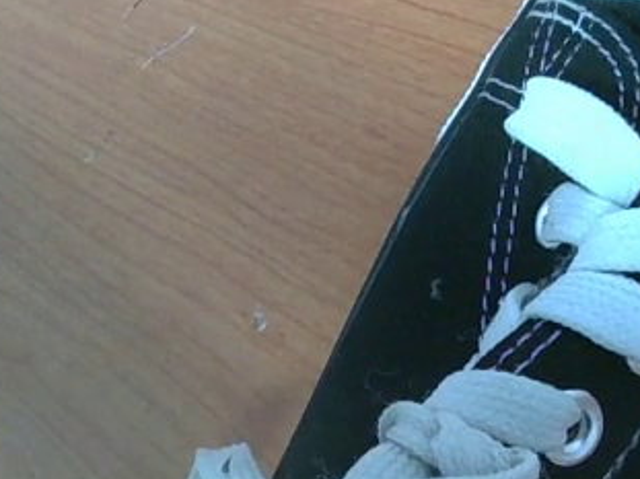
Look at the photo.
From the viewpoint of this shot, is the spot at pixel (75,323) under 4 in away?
No.

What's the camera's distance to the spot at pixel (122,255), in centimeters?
The spot at pixel (122,255) sits about 22.9 cm away.

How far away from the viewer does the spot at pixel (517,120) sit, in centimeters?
Its depth is about 13.0 cm.

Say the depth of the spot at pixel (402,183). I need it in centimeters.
That's 19.1 cm.

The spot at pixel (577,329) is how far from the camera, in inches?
Maybe 3.9 in.

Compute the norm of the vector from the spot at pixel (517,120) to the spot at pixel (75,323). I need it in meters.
Just about 0.147 m.

